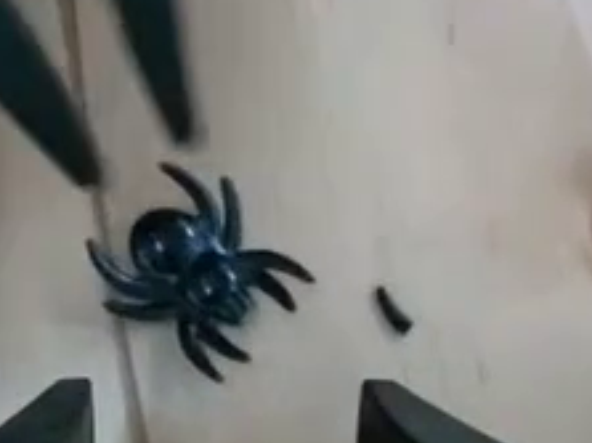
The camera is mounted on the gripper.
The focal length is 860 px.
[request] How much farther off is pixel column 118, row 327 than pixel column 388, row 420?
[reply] About 1.6 inches
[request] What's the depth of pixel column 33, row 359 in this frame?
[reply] About 5.2 inches
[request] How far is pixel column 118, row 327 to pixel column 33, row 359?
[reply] About 0.6 inches
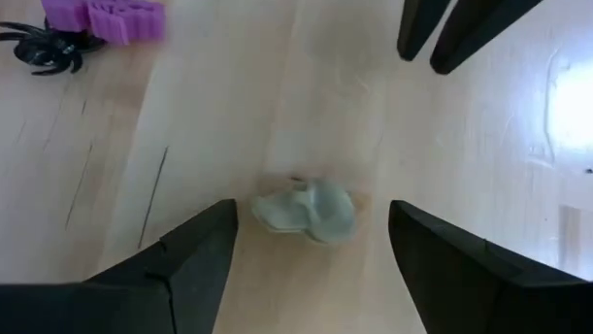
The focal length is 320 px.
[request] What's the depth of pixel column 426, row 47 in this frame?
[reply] About 5.4 inches
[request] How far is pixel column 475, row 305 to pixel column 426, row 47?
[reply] About 4.3 inches
